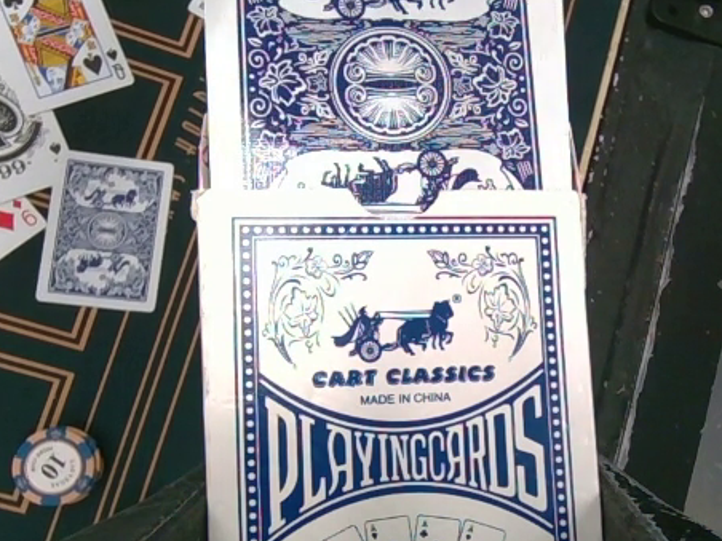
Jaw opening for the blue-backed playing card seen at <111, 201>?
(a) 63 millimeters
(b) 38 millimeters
(a) 63 millimeters
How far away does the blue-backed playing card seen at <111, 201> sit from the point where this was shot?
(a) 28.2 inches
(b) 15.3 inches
(b) 15.3 inches
